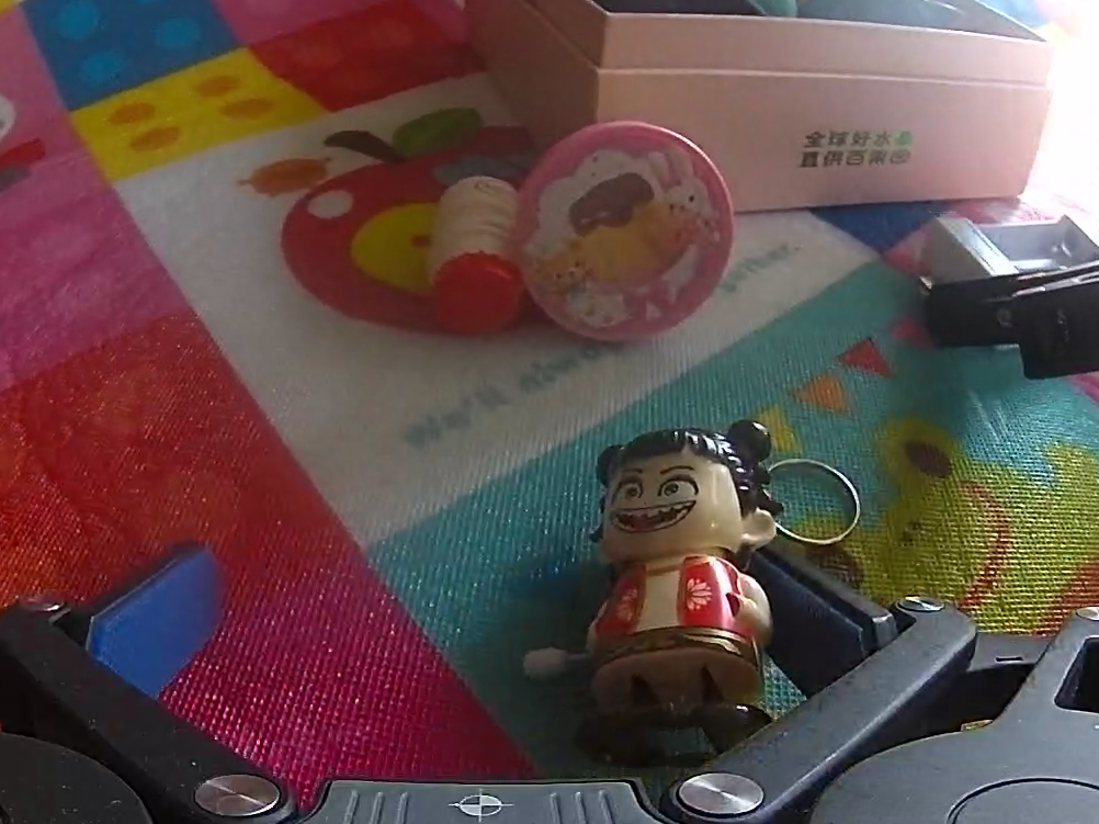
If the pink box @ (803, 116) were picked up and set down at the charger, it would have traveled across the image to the right.
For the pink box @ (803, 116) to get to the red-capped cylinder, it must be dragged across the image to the left.
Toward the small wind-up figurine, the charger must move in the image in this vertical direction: down.
